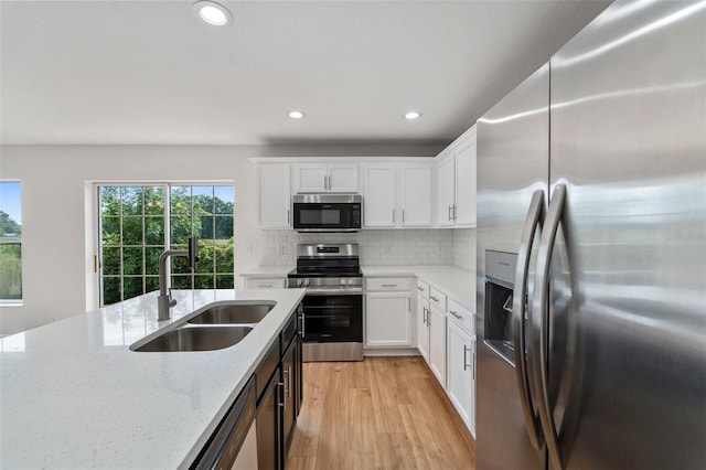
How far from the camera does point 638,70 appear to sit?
646 millimetres

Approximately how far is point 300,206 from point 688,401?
3.10 metres

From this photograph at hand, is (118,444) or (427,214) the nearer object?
(118,444)

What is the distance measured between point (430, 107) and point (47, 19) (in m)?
2.49

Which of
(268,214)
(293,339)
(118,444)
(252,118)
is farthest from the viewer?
(268,214)

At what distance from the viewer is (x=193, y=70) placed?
200 centimetres

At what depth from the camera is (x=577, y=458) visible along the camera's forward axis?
786mm

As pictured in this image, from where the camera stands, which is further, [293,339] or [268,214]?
[268,214]

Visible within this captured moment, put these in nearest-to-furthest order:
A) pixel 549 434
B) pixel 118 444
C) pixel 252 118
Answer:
pixel 118 444 → pixel 549 434 → pixel 252 118

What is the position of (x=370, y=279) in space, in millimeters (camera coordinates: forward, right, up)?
(3207, 181, -472)

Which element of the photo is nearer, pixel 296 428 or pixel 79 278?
pixel 296 428

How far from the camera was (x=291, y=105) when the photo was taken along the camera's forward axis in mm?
2586

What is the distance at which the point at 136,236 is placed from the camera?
12.9 ft

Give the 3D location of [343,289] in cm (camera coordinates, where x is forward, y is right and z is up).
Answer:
(315, -10, -57)

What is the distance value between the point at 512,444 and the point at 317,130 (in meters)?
3.02

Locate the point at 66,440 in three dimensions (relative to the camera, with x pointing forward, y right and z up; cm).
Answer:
(62, -59, -42)

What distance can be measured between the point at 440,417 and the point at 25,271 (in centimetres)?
506

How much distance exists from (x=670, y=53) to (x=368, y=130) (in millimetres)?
2832

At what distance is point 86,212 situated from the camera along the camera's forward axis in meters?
3.86

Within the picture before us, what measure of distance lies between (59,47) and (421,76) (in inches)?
87.2

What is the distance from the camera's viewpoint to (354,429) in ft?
6.80

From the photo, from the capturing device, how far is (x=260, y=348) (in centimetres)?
110

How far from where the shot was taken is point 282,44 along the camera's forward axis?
172cm
